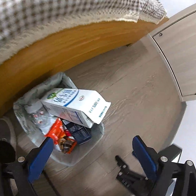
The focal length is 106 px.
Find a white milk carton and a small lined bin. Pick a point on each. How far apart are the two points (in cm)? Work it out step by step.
White milk carton: at (76, 105), depth ≈ 24.5 cm
Small lined bin: at (99, 131), depth ≈ 37.2 cm
Difference across the image ≈ 10.5 cm
Depth difference = 37.2 − 24.5 = 12.7 cm
Total distance = √(difference across the image² + depth difference²) = √(10.5² + 12.7²) = 16.5 cm
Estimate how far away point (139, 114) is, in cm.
62.9
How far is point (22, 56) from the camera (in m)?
0.144
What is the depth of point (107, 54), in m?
0.589
